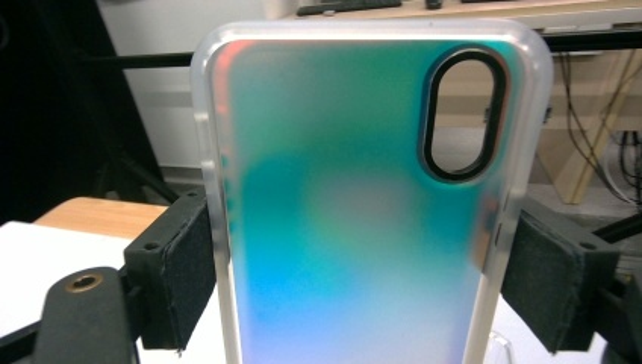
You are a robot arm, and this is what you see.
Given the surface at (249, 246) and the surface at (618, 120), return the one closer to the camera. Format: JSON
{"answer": "surface at (249, 246)"}
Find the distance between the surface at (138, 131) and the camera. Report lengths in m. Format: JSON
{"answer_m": 1.381}
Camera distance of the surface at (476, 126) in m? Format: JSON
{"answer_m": 1.268}
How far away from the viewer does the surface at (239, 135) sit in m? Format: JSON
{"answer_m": 0.074}
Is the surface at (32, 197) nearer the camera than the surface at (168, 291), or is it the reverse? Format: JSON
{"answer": "surface at (168, 291)"}
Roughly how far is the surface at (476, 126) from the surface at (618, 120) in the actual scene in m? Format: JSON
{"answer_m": 0.439}
